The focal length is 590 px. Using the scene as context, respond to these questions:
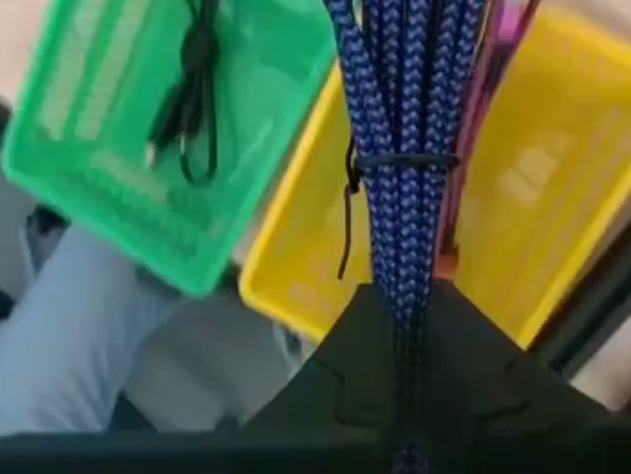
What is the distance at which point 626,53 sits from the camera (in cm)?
18.4

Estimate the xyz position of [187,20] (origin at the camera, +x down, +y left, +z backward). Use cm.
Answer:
(-10.4, 6.1, -27.8)

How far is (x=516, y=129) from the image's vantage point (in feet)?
0.826

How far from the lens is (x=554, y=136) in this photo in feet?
0.814

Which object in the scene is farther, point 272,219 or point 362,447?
point 272,219

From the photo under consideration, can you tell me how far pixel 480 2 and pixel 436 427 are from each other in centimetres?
6.7

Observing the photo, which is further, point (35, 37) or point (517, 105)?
point (35, 37)

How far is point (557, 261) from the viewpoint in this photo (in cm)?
21.5

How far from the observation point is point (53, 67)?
253mm

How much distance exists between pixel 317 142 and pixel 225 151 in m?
0.082

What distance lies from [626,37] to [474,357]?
21.3 centimetres

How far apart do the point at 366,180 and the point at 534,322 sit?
14.6 centimetres

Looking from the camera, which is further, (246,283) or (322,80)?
(246,283)

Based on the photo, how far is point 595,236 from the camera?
20.3cm

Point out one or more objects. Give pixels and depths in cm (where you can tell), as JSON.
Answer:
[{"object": "thin tie", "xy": [400, 214]}, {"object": "black cable", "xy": [187, 51]}, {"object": "yellow basket", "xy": [590, 151], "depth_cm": 23.9}]

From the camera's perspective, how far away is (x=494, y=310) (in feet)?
0.817

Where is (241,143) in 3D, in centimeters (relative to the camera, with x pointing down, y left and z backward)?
(-4.6, 3.6, -29.0)

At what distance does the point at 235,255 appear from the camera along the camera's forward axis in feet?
1.011
